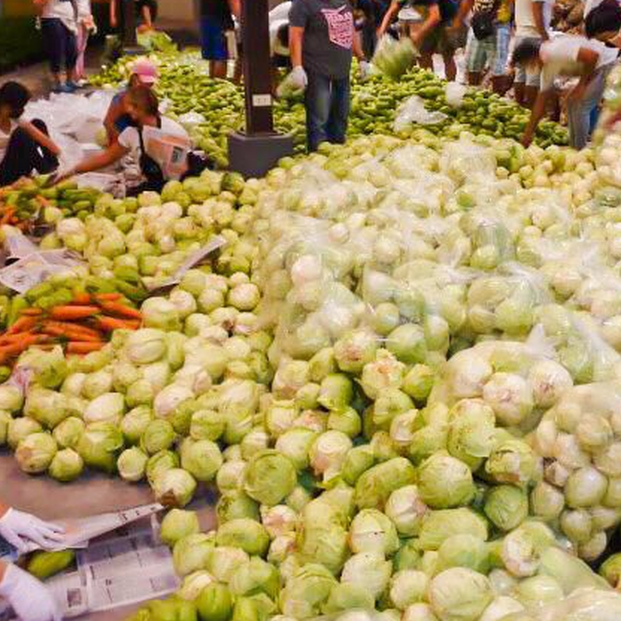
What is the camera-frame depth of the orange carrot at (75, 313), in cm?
442.8
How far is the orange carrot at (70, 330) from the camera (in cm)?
433.2
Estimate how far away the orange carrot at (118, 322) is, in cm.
439.5
